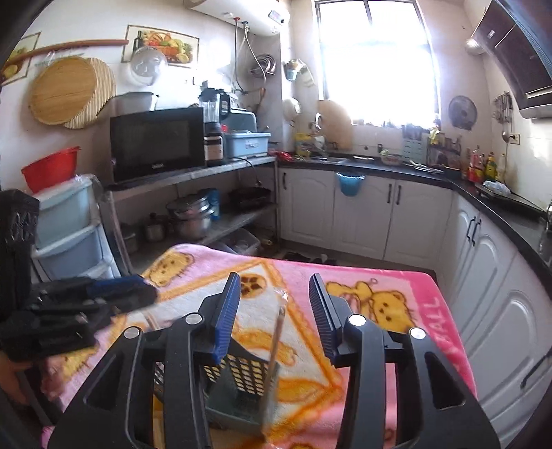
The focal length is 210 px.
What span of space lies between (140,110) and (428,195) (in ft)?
5.181

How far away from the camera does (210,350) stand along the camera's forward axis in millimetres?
65

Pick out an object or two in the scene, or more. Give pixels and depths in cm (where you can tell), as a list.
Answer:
- wrapped chopstick (274, 345)
- basket (242, 376): 21.5 cm
- microwave (157, 142): 66.9 cm

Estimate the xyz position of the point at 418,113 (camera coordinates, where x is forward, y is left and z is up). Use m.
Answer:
(1.342, -1.275, 1.004)

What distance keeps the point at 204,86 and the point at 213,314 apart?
5.208ft

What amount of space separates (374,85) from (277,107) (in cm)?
94.4

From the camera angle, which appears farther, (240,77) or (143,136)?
(240,77)

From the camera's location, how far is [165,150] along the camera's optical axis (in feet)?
2.302

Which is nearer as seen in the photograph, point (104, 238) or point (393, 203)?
point (104, 238)

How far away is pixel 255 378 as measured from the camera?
208 mm

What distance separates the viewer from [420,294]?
1.332 ft

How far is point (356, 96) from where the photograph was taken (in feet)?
5.182

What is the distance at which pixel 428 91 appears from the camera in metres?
1.208

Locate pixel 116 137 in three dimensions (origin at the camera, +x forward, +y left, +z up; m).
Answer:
(0.557, 0.573, 0.326)

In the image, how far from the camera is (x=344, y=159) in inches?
60.06

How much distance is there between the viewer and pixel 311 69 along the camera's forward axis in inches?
62.75

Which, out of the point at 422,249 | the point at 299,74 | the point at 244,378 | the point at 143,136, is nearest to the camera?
the point at 244,378

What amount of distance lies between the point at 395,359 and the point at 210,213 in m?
1.040
